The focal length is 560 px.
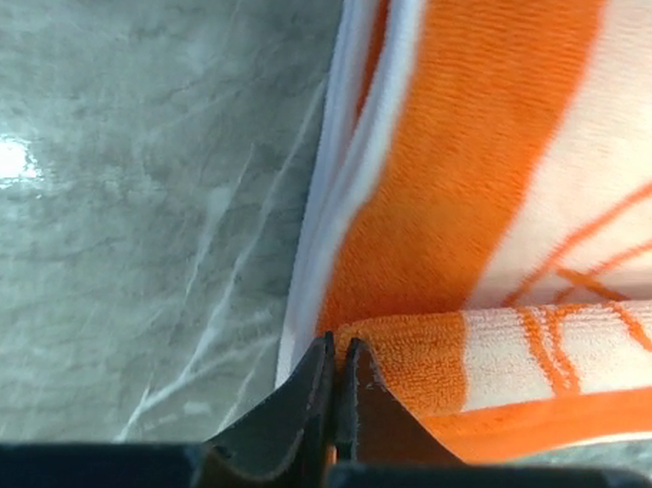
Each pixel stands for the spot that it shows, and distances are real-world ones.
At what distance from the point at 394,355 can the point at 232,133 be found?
0.075m

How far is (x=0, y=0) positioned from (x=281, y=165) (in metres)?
0.072

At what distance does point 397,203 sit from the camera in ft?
0.531

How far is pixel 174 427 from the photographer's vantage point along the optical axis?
18.8 cm

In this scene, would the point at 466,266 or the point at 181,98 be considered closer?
the point at 181,98

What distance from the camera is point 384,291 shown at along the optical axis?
0.169m

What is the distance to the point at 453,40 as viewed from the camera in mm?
148

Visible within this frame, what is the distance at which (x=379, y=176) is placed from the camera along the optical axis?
0.155 m

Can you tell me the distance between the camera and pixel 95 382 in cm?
17.2

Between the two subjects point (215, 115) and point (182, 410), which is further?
point (182, 410)

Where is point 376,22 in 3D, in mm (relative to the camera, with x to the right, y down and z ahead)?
(13, -55, 143)

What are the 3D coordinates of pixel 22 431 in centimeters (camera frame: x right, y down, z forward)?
(-9.2, 5.7, 17.2)

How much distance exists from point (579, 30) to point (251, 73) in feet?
0.303

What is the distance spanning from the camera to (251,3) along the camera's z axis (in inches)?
5.51

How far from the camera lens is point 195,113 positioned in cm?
14.7

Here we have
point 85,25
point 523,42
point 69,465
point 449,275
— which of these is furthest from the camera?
point 449,275

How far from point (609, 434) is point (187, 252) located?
0.613 feet

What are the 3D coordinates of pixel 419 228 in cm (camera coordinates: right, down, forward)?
(2.8, -0.5, 16.7)

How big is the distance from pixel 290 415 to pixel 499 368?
0.101 m

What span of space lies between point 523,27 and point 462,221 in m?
0.056

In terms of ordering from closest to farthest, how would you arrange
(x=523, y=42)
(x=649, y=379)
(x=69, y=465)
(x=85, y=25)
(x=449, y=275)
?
(x=69, y=465), (x=85, y=25), (x=523, y=42), (x=449, y=275), (x=649, y=379)

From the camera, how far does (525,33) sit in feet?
0.501

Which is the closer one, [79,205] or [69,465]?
[69,465]
